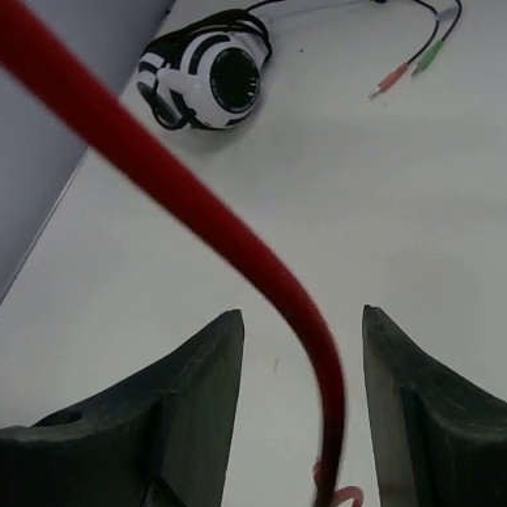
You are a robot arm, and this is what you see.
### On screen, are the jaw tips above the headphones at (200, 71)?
no

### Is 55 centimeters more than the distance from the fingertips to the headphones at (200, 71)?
yes

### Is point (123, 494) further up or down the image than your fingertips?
down

